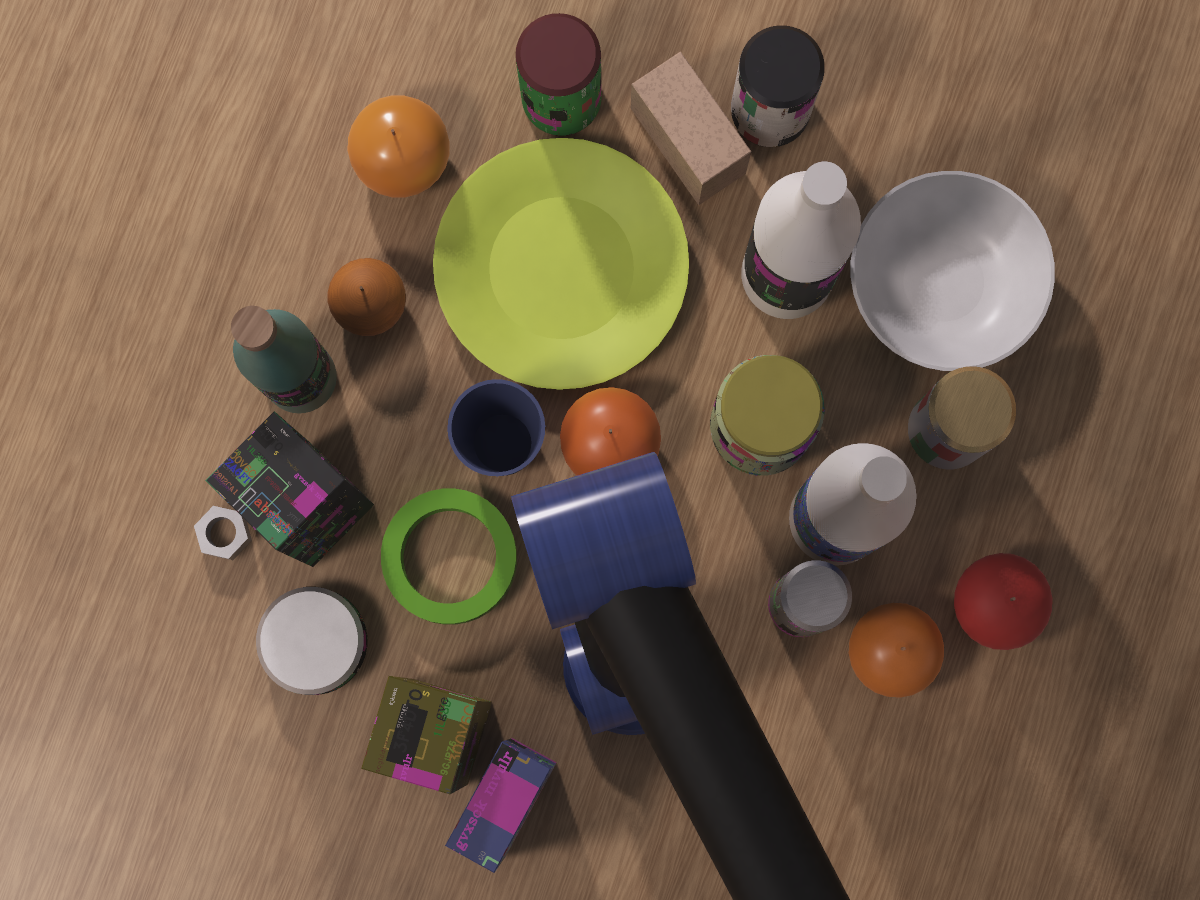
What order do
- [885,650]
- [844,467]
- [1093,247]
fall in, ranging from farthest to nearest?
1. [1093,247]
2. [885,650]
3. [844,467]

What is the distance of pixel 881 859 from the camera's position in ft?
5.481

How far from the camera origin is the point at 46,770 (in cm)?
168.2

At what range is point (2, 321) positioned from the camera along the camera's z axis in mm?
1726

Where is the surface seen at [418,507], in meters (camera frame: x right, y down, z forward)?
(-0.145, 0.046, 1.682)

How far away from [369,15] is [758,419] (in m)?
0.488

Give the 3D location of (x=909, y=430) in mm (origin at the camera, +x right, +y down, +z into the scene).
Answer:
(249, -16, 1698)

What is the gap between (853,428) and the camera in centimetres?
171.2

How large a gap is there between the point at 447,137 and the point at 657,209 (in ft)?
0.588

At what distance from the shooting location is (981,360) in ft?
5.511

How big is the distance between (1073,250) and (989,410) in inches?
8.44

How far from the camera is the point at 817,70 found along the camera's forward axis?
5.323 ft

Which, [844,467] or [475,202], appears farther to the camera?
[475,202]

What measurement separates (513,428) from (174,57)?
0.421 meters

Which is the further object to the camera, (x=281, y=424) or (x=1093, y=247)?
(x=1093, y=247)

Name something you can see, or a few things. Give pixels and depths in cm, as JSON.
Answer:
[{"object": "bowl", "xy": [952, 270], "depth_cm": 172.3}, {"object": "box", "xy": [426, 735], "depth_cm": 149.5}]

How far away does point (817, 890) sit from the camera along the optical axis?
126.0cm

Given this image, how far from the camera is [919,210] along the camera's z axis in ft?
5.629
